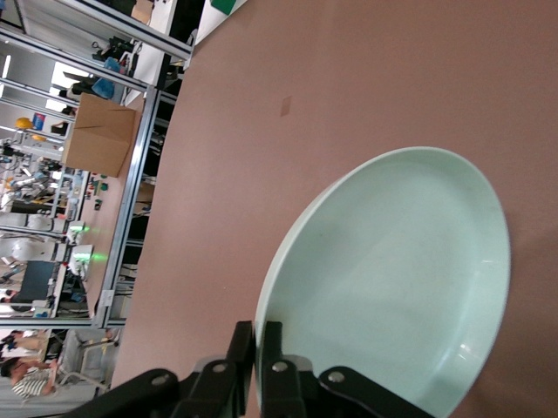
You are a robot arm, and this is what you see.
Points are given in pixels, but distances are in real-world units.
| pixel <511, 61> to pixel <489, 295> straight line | 6.8 inches |
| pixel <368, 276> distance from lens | 7.4 inches |
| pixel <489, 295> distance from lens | 8.0 inches |
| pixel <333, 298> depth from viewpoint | 7.2 inches |
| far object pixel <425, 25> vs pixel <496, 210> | Pixel <425, 25> |
